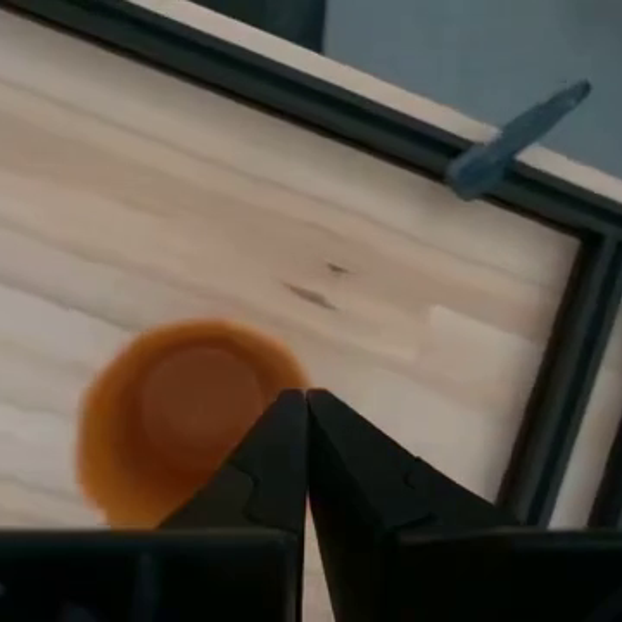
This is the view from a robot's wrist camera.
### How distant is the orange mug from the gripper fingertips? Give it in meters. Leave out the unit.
0.184

